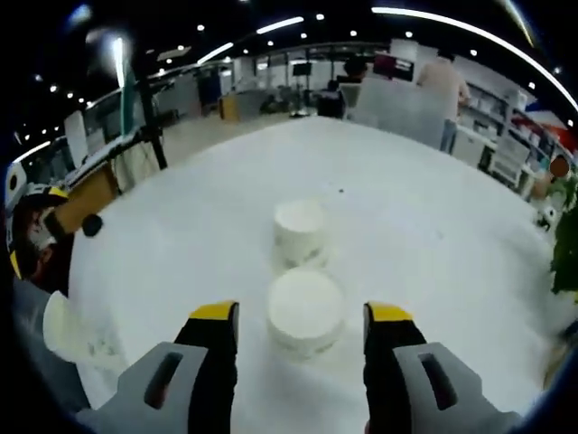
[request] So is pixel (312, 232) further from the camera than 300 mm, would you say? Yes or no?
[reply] no
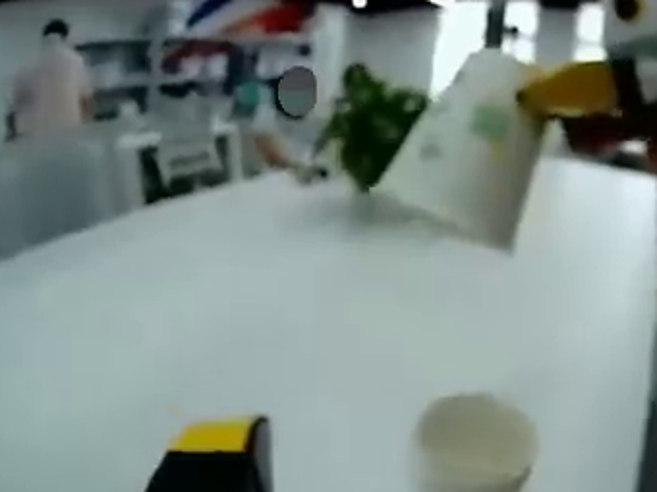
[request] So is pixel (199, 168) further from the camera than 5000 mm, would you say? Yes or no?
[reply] no
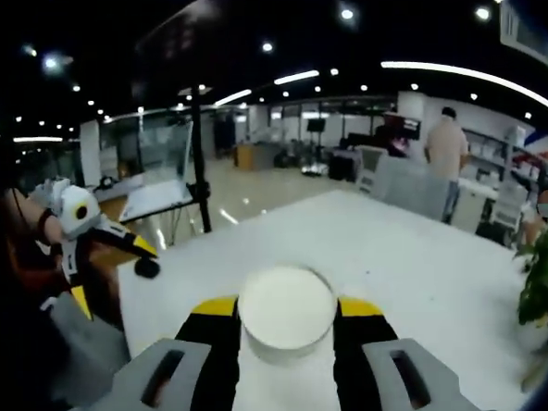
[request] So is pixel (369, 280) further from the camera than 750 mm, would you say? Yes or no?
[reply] no
